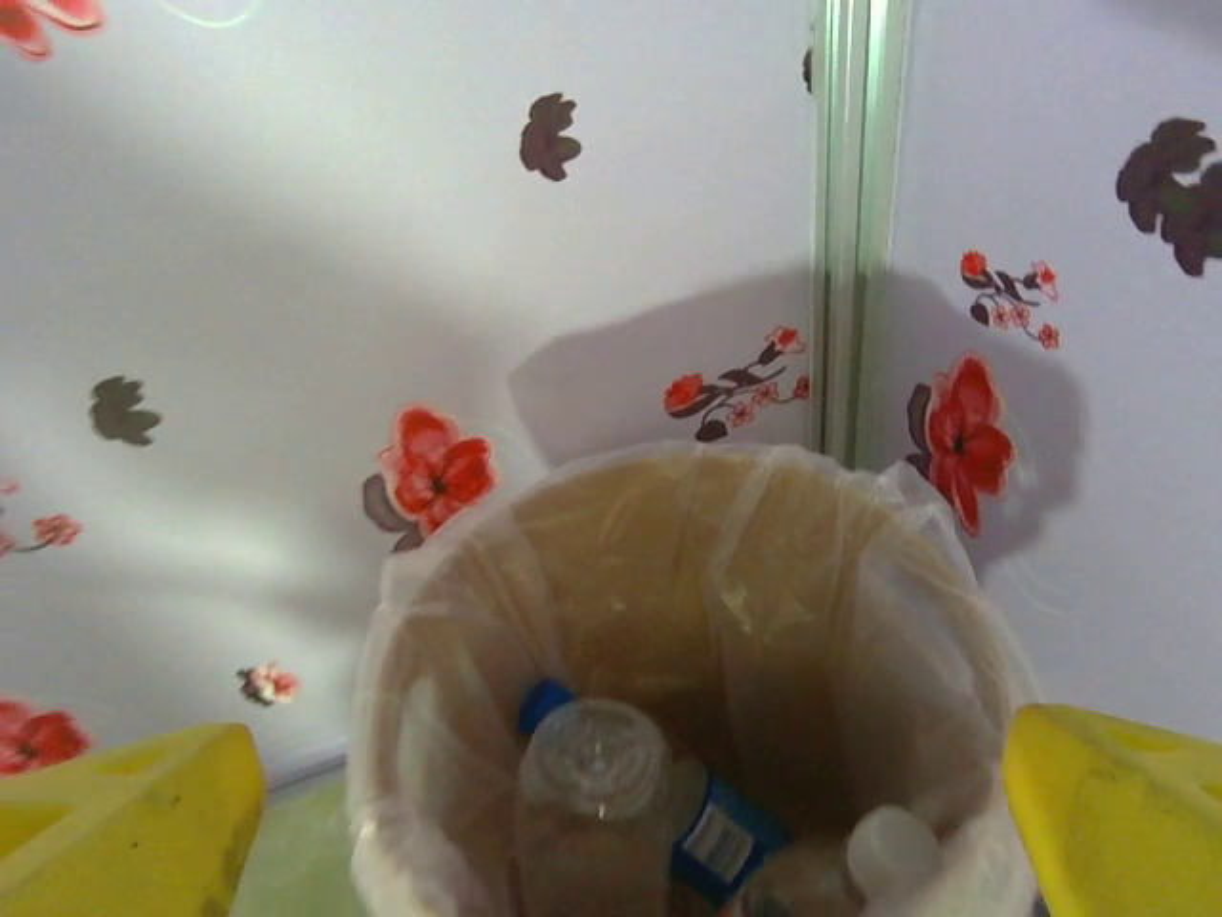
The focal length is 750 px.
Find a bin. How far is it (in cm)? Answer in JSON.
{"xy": [778, 600], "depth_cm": 35.2}
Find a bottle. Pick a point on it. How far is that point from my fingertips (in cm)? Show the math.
Where the fingertips would meet: pixel (630, 751), depth ≈ 9.3 cm
Bottle: pixel (592, 831), depth ≈ 27.6 cm
Forward = object depth - fingertip depth = 27.6 - 9.3 = 18.3 cm
Right of the fingertips ≈ -1.1 cm
Down from the fingertips ≈ 10.2 cm
Total distance = √(forward² + right² + down²) = √(18.3² + (-1.1)² + 10.2²) = 21.0 cm
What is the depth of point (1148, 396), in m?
0.31
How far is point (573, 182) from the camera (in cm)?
40.1
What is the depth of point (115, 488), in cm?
41.5
